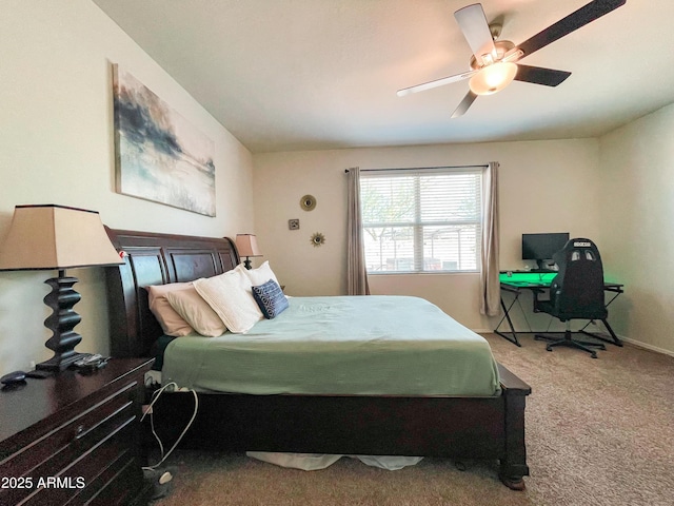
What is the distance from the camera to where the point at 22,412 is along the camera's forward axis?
2.72ft

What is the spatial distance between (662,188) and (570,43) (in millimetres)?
2249

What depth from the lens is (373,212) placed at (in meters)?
4.02

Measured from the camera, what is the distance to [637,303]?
3.28 meters

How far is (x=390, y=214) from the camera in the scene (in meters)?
4.01

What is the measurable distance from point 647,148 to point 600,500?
3709 millimetres

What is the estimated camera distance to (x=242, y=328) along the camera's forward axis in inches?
66.1

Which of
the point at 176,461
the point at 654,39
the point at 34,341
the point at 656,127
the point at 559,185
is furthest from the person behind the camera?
the point at 559,185

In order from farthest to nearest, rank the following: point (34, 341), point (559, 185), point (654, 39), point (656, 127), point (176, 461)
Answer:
1. point (559, 185)
2. point (656, 127)
3. point (654, 39)
4. point (176, 461)
5. point (34, 341)

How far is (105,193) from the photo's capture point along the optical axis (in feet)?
5.32

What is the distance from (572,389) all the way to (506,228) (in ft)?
7.16

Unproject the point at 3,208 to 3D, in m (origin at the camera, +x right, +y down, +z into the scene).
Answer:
(-1.36, -0.18, 1.13)

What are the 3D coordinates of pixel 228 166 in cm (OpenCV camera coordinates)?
(-128, -102, 326)

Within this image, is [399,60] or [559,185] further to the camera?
[559,185]

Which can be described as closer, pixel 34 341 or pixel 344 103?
pixel 34 341

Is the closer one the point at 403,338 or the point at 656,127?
the point at 403,338

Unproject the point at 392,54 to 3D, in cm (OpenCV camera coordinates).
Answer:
(40, -143, 200)

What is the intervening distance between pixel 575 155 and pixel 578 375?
2926mm

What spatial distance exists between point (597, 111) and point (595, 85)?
680 millimetres

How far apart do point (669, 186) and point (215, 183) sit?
4.75 meters

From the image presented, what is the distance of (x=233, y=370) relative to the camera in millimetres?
1450

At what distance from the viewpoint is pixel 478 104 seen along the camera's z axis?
2801mm

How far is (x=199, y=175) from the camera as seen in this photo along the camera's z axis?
2570 mm
